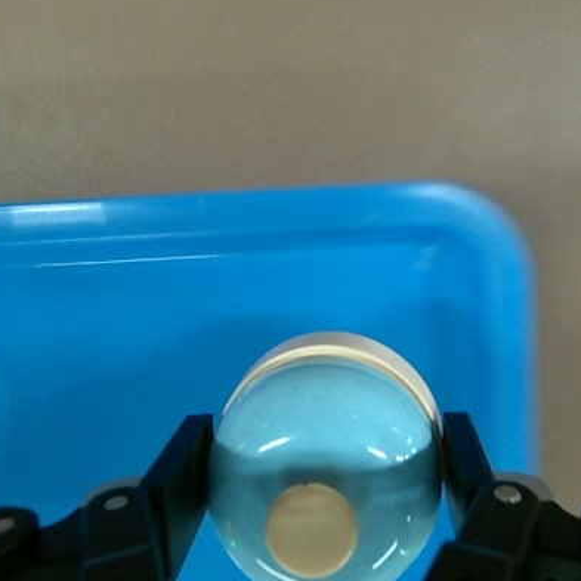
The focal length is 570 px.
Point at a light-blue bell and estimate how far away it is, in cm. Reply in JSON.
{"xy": [325, 473], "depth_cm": 12.5}
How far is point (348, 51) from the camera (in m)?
0.21
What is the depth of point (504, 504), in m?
0.11
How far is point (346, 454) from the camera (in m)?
0.13
